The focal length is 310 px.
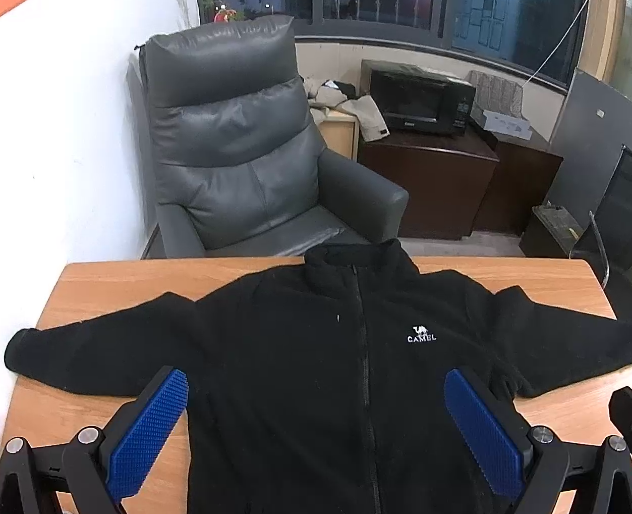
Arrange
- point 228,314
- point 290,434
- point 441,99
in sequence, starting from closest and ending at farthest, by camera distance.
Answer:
point 290,434 → point 228,314 → point 441,99

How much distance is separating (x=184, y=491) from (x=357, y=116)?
4.329ft

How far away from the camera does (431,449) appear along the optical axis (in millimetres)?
329

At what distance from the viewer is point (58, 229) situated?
1.825 ft

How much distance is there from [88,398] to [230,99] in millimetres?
862

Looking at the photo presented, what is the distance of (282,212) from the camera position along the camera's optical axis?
1085 mm

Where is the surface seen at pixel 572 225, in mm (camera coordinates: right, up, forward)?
(1540, 227, 1407)

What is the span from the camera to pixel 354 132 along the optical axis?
125.7cm

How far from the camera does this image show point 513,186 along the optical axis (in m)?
1.471

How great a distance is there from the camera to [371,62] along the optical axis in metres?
1.294

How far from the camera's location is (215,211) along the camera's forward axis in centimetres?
94.2

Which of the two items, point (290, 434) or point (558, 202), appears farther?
point (558, 202)

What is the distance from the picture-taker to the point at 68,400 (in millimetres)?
356

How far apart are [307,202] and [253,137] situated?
0.323m

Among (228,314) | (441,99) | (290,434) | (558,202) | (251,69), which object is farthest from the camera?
(558,202)

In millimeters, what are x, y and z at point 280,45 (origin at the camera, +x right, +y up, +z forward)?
(-112, 669, 816)

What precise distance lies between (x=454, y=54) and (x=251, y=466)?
1927 mm

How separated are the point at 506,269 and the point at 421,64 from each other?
1.370 metres

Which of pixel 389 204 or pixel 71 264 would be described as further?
pixel 389 204

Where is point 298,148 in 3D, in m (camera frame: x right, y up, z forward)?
(-0.061, 0.381, 1.053)

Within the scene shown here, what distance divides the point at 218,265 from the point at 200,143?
490 mm

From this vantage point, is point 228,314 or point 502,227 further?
point 502,227

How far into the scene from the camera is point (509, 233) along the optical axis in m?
1.710
